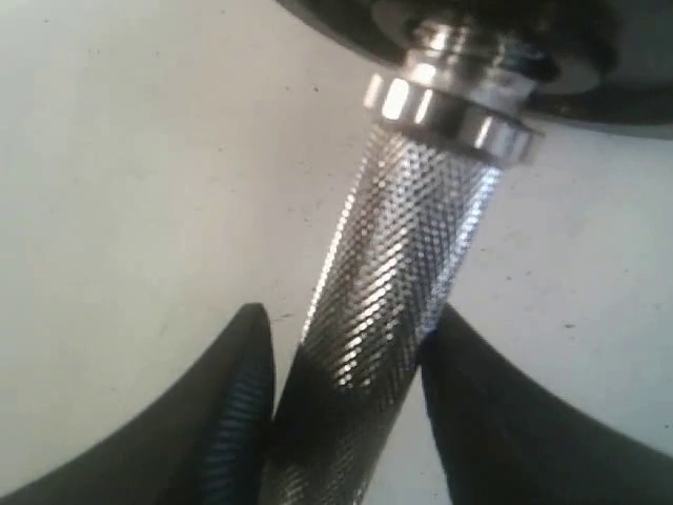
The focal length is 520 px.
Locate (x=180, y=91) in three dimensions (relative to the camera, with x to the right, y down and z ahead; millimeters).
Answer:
(-53, -47, 179)

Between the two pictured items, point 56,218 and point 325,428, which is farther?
point 56,218

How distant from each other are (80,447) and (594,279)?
20.3 cm

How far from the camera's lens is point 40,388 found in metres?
0.217

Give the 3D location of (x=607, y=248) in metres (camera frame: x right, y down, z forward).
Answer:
(0.076, 0.006, 0.146)

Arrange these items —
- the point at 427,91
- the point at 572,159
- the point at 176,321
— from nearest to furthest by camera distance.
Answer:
the point at 427,91 < the point at 572,159 < the point at 176,321

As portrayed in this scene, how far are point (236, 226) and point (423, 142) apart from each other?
105 millimetres

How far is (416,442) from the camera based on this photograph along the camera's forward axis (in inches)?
6.64

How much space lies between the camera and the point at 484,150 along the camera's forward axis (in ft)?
0.267

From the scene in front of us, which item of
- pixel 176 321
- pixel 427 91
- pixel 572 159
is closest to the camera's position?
pixel 427 91

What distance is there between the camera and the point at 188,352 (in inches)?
7.41

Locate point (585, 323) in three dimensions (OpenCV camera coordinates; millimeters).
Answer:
(71, 27, 150)

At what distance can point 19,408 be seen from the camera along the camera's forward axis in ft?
0.728

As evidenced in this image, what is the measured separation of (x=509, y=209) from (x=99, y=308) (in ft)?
0.511

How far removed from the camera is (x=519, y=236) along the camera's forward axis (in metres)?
0.153

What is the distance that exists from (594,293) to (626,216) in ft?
0.075

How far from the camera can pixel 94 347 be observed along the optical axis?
0.675 feet

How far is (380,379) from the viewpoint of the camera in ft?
0.301

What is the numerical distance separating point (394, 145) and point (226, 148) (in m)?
0.100

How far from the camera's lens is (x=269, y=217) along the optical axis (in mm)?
171

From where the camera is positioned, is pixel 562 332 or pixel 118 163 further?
pixel 118 163

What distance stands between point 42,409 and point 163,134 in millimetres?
130

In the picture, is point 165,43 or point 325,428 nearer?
point 325,428
